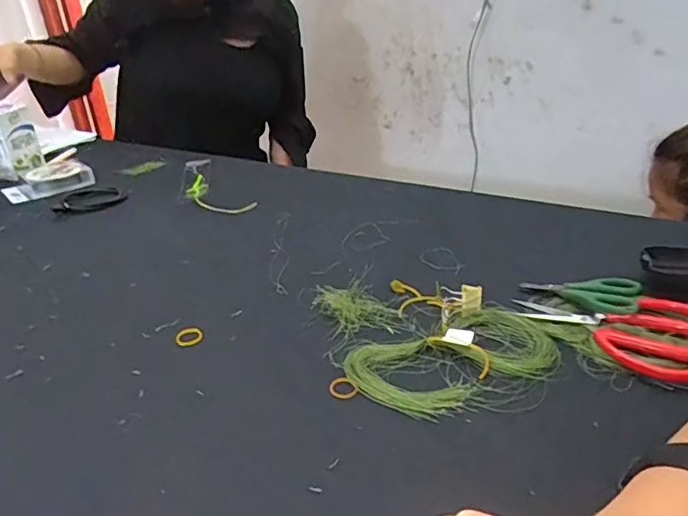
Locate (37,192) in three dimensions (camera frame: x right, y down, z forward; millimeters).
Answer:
(-445, -95, 786)

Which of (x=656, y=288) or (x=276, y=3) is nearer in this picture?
(x=656, y=288)

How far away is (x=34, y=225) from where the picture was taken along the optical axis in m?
0.67

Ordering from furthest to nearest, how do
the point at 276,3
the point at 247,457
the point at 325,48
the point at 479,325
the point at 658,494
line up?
the point at 325,48
the point at 276,3
the point at 479,325
the point at 247,457
the point at 658,494

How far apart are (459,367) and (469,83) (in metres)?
1.02

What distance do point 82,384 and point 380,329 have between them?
0.761ft

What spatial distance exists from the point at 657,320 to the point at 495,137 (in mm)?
931

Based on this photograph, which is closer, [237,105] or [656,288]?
[656,288]

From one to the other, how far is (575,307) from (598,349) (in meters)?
0.06

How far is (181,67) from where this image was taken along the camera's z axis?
1192 mm

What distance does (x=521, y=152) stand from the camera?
50.04 inches

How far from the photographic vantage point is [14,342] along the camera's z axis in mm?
458

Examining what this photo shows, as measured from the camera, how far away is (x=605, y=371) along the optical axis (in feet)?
1.23

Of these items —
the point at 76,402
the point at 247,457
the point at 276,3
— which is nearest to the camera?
the point at 247,457

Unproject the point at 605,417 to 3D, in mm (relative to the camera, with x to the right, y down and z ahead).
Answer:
(166, 102, 343)

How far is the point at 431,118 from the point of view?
1363 millimetres

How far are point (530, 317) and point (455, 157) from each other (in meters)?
1.00

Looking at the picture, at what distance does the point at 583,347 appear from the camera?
39.8cm

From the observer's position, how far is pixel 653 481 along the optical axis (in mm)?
231

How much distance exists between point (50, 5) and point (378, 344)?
2408 millimetres

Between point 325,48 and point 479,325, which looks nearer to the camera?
point 479,325

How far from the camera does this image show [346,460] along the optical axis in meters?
0.33

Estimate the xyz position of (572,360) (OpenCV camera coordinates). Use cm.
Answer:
(16.4, 7.4, 38.6)
